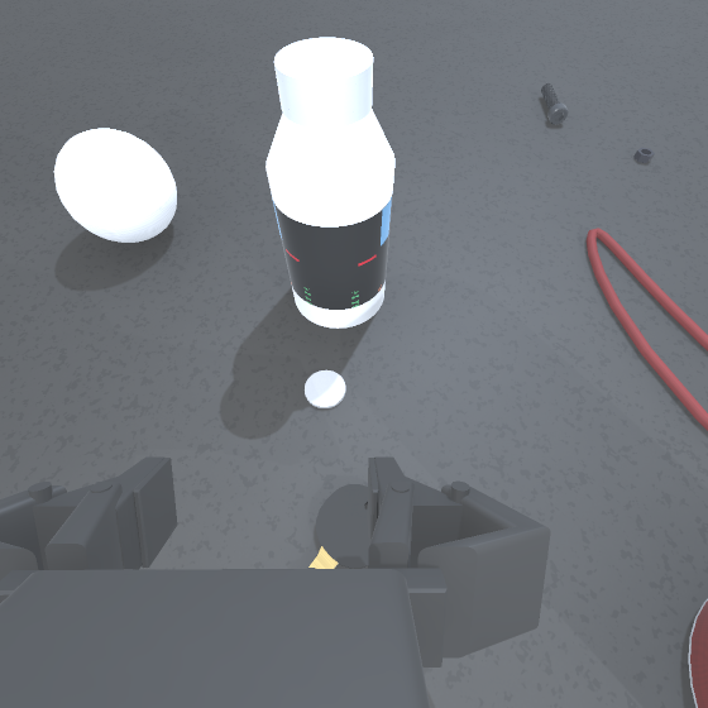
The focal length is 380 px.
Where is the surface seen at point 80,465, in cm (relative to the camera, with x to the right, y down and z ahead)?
(-11.3, 4.6, 15.9)

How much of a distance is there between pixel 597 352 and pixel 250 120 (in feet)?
0.95

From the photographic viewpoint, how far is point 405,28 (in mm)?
390

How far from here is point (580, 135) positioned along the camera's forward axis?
283 millimetres

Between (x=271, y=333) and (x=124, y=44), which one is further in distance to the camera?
(x=124, y=44)

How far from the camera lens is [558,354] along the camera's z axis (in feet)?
0.60

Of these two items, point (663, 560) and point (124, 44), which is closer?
point (663, 560)

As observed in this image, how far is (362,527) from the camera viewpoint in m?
0.14

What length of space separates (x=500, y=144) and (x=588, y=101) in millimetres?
102

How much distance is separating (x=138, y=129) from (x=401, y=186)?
210mm

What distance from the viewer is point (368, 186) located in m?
0.13

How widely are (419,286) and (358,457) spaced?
0.10m

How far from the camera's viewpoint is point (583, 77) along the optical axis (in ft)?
1.08

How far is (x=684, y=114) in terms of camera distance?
0.30 meters

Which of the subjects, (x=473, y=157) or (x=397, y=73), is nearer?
(x=473, y=157)

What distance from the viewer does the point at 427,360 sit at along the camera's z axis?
18.3 centimetres

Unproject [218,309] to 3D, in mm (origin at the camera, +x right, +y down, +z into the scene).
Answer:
(-71, -23, 201)
